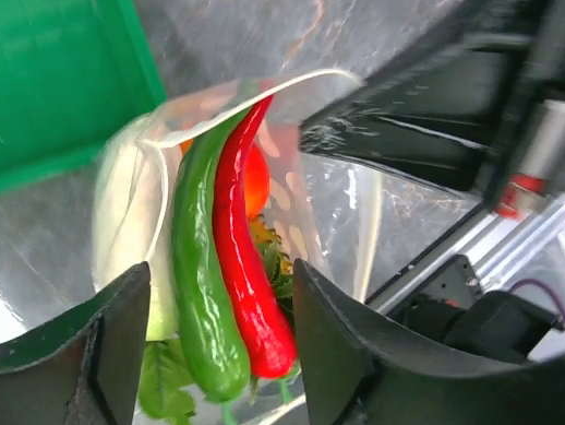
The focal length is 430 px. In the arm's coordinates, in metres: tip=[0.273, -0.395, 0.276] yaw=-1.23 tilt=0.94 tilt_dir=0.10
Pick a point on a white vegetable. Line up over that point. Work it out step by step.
White vegetable: pixel (130, 209)
Where the gripper would land: (181, 260)
Offset right in the image ≈ -0.024 m
Offset up in the image ≈ 0.025 m
Image right, in the arm's axes = (cos(yaw), sin(yaw)) = (cos(-1.23), sin(-1.23)) = (0.334, -0.942)
Image up, in the arm's axes = (-sin(yaw), cos(yaw)) = (0.942, 0.334)
Move = offset right × image right + offset up × image up = -0.024 × (0.334, -0.942) + 0.025 × (0.942, 0.334) = (0.016, 0.031) m
Target = tip + move = (0.273, -0.395) + (0.016, 0.031) = (0.289, -0.364) m
Distance to move = √(0.016² + 0.031²) = 0.035 m
Lined up before the move (within 0.02 m)? 0.035 ≥ 0.02, so no
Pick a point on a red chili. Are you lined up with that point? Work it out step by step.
Red chili: pixel (264, 327)
Where the gripper would land: (181, 260)
Offset right in the image ≈ 0.046 m
Offset up in the image ≈ -0.037 m
Image right, in the arm's axes = (cos(yaw), sin(yaw)) = (cos(-1.23), sin(-1.23)) = (0.334, -0.942)
Image up, in the arm's axes = (-sin(yaw), cos(yaw)) = (0.942, 0.334)
Move = offset right × image right + offset up × image up = 0.046 × (0.334, -0.942) + (-0.037) × (0.942, 0.334) = (-0.019, -0.056) m
Target = tip + move = (0.273, -0.395) + (-0.019, -0.056) = (0.254, -0.451) m
Distance to move = √((-0.019)² + (-0.056)²) = 0.059 m
Lined up (within 0.02 m)? 0.059 ≥ 0.02, so no
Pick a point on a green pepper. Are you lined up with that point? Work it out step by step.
Green pepper: pixel (213, 345)
Where the gripper would land: (181, 260)
Offset right in the image ≈ 0.016 m
Offset up in the image ≈ -0.042 m
Image right, in the arm's axes = (cos(yaw), sin(yaw)) = (cos(-1.23), sin(-1.23)) = (0.334, -0.942)
Image up, in the arm's axes = (-sin(yaw), cos(yaw)) = (0.942, 0.334)
Move = offset right × image right + offset up × image up = 0.016 × (0.334, -0.942) + (-0.042) × (0.942, 0.334) = (-0.034, -0.029) m
Target = tip + move = (0.273, -0.395) + (-0.034, -0.029) = (0.239, -0.424) m
Distance to move = √((-0.034)² + (-0.029)²) = 0.045 m
Lined up (within 0.02 m)? 0.045 ≥ 0.02, so no
